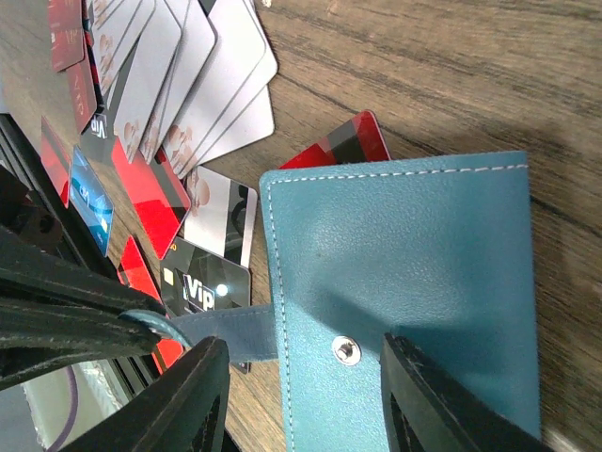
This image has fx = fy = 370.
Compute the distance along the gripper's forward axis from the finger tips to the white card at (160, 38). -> About 12.8 cm along the axis.
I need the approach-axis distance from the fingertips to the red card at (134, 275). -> Something like 14.1 cm.
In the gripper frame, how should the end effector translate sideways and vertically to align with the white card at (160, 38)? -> It's 7.1 cm left and 7.9 cm up.
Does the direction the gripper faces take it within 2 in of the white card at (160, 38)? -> No.
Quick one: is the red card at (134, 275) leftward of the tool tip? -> Yes.
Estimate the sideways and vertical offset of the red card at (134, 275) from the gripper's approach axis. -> You'd move 11.7 cm left and 6.6 cm down.
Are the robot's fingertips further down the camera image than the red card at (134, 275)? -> Yes.
